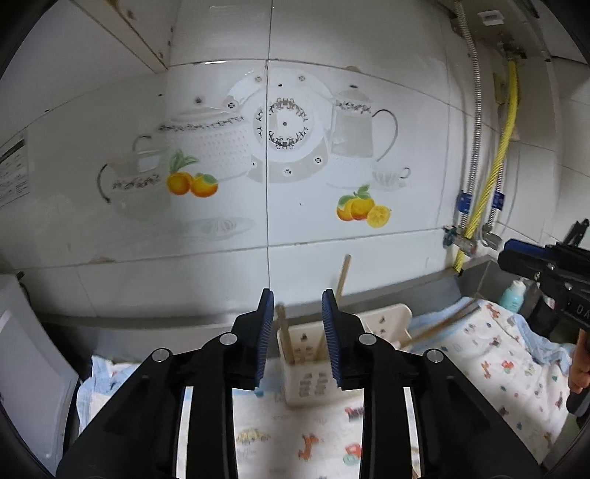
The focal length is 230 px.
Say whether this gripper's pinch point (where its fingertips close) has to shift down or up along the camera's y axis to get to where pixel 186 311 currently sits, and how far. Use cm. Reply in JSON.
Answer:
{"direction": "down", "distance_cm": 8.1}

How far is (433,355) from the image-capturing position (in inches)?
2.56

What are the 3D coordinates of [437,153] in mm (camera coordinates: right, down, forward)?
(252, -153, 331)

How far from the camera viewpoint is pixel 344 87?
0.824ft

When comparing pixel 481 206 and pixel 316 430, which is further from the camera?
pixel 481 206

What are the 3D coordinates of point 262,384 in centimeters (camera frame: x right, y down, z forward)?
(-5.9, 24.7, 32.4)

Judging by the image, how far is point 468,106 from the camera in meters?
0.309

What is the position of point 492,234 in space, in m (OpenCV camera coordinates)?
(0.472, -0.010, 0.398)

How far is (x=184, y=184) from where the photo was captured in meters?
0.248

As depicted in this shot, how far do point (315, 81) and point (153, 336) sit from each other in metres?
0.439

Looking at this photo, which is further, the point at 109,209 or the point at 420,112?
the point at 420,112

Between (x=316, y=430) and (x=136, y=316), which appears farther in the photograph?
(x=136, y=316)

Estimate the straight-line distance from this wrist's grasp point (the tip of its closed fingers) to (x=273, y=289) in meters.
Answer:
0.222

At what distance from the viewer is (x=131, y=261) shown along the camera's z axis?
261mm

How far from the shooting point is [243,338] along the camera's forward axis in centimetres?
8.6

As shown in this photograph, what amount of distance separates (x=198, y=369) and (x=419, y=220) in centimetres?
41.3

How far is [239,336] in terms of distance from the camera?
8.6cm

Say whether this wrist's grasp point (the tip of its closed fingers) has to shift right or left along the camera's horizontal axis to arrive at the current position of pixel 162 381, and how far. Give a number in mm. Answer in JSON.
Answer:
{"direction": "left", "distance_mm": 45}

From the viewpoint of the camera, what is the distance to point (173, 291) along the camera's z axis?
0.298 metres

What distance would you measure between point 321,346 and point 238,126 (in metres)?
0.307

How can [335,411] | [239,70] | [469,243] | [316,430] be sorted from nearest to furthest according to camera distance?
[239,70] < [316,430] < [335,411] < [469,243]

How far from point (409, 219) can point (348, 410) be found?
34.1 centimetres

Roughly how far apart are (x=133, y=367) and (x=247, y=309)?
0.850 ft

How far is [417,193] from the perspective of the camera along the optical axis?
0.352 m

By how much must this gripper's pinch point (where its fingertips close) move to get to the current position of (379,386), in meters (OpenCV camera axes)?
(0.026, 0.013, -0.072)

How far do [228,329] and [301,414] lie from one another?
17.8 centimetres

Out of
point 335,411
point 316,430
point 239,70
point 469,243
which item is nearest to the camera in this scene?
point 239,70
